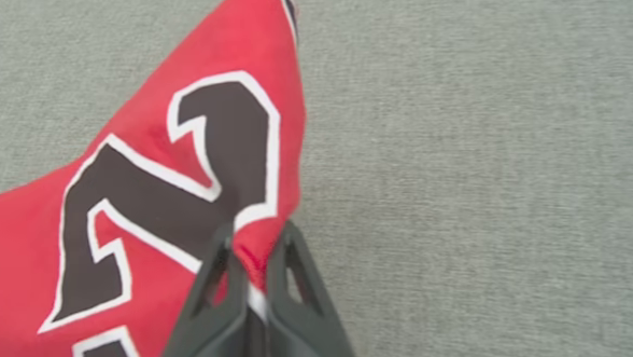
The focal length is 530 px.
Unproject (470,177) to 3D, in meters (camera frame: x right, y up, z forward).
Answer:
(0.060, 0.000, 0.222)

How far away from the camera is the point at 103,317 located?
0.113 m

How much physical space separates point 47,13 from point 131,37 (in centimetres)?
8.1

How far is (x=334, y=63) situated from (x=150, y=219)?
172mm

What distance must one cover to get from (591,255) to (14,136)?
0.271 meters

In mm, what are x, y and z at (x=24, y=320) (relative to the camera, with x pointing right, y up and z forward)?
(-85, -42, 144)

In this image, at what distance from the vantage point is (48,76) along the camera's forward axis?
0.291 m

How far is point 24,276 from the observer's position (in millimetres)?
157

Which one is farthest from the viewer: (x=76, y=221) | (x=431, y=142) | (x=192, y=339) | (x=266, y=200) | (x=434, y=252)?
(x=431, y=142)

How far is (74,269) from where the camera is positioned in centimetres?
12.3

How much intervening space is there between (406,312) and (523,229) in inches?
2.12

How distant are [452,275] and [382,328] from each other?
0.105 ft

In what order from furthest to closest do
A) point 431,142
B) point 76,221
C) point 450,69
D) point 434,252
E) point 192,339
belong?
point 450,69 > point 431,142 > point 434,252 > point 76,221 > point 192,339

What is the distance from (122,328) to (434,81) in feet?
0.612

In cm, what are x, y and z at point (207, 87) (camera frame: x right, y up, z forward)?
(-2.3, 1.9, 10.9)

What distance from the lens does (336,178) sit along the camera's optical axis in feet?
0.749

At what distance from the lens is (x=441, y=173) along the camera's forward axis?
0.225 metres

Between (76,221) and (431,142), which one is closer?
(76,221)

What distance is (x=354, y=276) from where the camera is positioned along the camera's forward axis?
0.204m

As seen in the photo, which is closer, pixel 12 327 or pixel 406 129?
pixel 12 327

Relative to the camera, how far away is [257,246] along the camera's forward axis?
0.088m

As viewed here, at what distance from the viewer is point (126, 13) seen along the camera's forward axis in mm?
315
